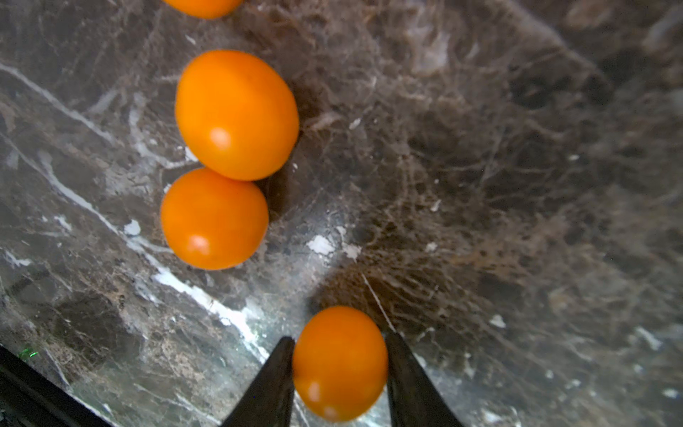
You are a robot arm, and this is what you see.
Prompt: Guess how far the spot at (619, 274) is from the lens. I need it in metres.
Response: Roughly 0.070 metres.

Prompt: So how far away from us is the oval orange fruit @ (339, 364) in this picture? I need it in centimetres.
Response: Close to 7.2 centimetres.

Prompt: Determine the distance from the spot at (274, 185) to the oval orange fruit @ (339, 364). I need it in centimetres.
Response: That's roughly 6.2 centimetres.

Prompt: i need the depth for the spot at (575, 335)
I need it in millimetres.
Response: About 78 millimetres from the camera.

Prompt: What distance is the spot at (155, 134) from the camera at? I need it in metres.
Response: The depth is 0.103 metres.

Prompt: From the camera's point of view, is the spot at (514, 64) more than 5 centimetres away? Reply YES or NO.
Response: YES.

